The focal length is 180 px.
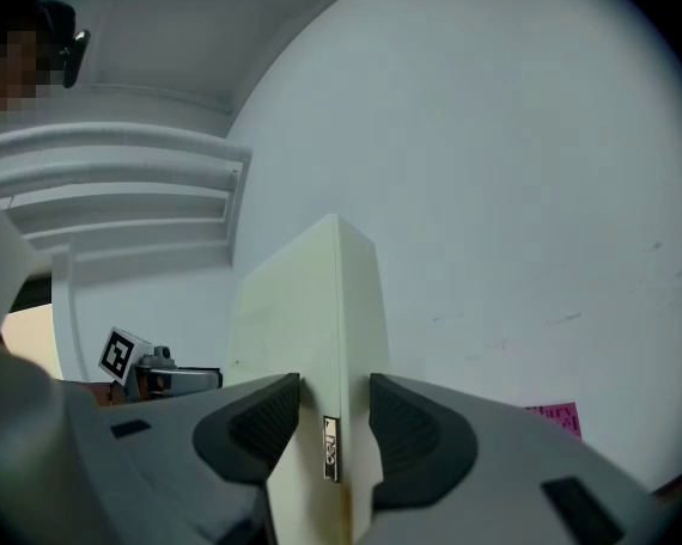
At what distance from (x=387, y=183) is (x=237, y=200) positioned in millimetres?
879

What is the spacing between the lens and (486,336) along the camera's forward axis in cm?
30.8

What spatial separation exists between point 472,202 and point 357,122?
0.376 m

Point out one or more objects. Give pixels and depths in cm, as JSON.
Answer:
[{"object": "folder", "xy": [306, 322], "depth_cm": 11.4}]

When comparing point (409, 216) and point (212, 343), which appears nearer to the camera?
point (409, 216)

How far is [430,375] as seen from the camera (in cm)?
38.4

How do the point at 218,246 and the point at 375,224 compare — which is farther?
the point at 218,246

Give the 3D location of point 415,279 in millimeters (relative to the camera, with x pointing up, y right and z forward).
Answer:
(-14, 170, 397)

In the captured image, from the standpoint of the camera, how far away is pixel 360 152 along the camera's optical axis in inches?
17.38

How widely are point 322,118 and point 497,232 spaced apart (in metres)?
0.601

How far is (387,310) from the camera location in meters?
0.447

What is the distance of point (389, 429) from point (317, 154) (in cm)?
65.9

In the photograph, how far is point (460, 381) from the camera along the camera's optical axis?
0.339m

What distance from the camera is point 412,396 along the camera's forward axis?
0.069 m

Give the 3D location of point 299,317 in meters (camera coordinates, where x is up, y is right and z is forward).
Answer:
(-0.030, -0.028, 0.118)

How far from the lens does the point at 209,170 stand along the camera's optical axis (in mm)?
780

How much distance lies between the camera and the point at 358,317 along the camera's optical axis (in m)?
0.112

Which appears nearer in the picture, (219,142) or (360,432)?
(360,432)
